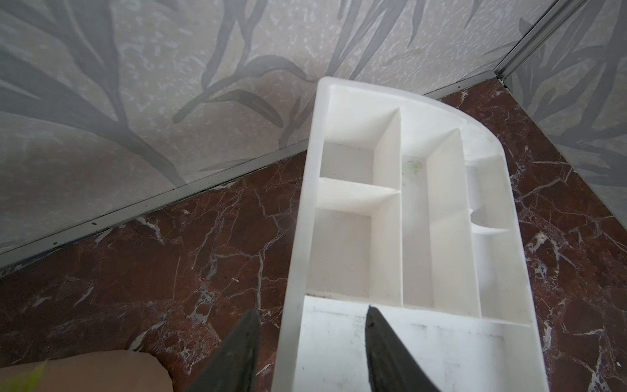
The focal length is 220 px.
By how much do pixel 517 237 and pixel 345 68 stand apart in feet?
1.014

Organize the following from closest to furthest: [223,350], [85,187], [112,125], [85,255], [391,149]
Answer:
[223,350], [391,149], [112,125], [85,187], [85,255]

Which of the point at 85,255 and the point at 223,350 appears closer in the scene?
the point at 223,350

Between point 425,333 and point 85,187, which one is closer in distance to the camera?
point 425,333

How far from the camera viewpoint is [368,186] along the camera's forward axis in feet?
0.487

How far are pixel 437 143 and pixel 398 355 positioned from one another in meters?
0.176

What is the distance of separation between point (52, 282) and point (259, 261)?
1.018ft

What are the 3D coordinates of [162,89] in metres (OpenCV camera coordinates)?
(-0.174, -0.115, 0.256)

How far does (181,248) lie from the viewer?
1.188ft

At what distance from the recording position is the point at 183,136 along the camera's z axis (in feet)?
1.068

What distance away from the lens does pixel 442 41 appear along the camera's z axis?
0.406 m

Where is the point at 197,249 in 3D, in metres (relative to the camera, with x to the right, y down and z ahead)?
(-0.189, 0.084, 0.363)

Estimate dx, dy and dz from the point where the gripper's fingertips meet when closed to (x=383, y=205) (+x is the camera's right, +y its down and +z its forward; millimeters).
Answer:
(54, -42, 72)

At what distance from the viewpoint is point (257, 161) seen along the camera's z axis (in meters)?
0.439

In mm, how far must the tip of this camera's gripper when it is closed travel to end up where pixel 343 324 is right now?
79

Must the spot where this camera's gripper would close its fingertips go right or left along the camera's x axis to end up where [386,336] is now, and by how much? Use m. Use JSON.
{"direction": "right", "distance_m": 0.025}

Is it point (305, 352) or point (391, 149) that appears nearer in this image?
point (305, 352)

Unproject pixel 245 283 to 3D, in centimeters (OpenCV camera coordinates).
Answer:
(-10.7, 13.3, 35.2)

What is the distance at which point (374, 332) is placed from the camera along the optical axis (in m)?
0.079

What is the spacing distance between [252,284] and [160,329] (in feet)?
0.463

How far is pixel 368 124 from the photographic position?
0.181 meters

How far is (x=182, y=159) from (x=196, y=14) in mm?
213

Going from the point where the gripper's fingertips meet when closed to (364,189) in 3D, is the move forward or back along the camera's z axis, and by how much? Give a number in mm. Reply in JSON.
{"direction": "forward", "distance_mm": 56}

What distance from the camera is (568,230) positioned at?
42.3 cm

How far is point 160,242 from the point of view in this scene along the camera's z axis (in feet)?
1.191

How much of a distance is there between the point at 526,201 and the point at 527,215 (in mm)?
28

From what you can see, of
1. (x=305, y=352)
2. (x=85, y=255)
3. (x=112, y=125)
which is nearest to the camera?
(x=305, y=352)
